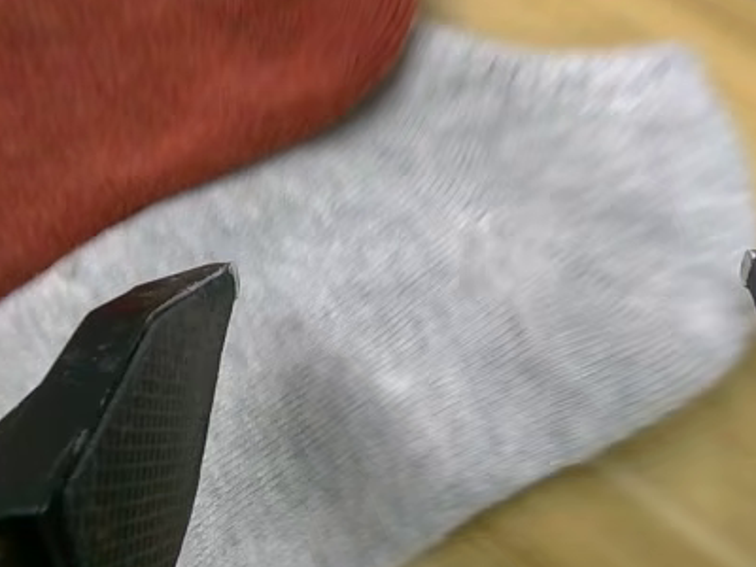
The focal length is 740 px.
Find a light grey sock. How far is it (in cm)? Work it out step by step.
Pixel: (490, 282)
Opposite edges: (166, 202), (400, 564)
Apparent span = √((400 − 166)² + (564 − 202)²) = 431 px
Actual span ≈ 7.9 cm
Depth = focal length × actual span ÷ apparent span = 740 × 7.9 ÷ 431 = 13.6 cm
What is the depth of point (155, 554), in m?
0.073
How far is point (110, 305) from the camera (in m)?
0.080
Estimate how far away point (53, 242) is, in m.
0.142
